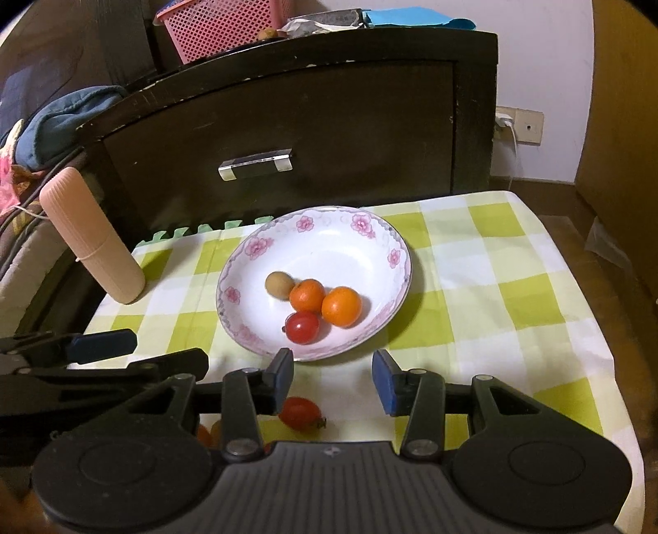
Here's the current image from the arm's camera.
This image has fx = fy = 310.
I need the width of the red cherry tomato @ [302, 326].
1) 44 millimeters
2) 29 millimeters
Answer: 2
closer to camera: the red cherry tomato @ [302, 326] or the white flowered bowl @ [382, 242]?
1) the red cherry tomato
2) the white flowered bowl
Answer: 1
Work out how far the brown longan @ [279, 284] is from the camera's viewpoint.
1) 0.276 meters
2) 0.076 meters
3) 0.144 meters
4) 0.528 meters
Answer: 1
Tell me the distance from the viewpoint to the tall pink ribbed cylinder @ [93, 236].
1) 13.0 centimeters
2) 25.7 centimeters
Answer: 2
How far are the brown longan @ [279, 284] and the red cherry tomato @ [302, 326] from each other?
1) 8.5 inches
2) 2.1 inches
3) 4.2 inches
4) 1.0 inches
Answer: 2
